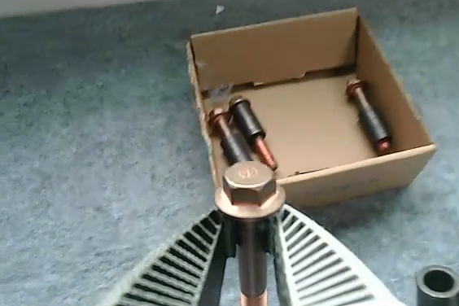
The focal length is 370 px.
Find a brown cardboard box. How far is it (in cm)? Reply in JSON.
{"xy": [291, 65], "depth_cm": 33.8}
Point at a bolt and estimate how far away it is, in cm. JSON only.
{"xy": [245, 118], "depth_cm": 30.5}
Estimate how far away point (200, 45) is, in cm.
31.0
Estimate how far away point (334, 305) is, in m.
0.08
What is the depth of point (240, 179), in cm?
11.3
